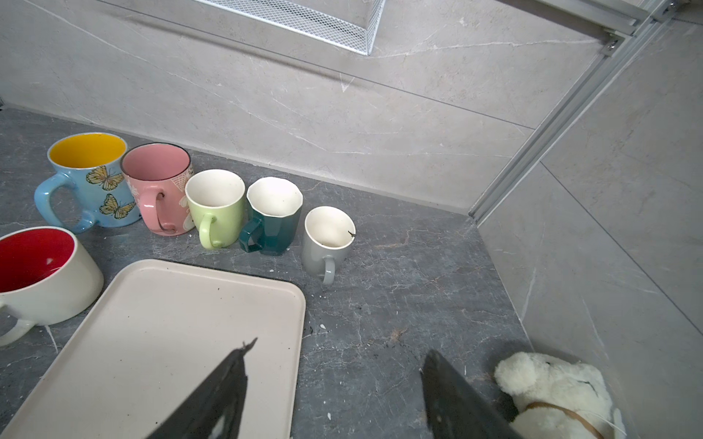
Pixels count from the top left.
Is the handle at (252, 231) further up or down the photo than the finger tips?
Up.

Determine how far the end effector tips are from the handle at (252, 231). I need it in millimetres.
About 283mm.

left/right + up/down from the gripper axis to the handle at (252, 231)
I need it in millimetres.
Left: 124mm, down: 81mm.

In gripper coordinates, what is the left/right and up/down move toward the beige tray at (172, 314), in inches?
Left: 9in, down: 7in.

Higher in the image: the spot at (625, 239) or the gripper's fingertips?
The spot at (625, 239).

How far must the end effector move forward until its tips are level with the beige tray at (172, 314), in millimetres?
About 186mm.

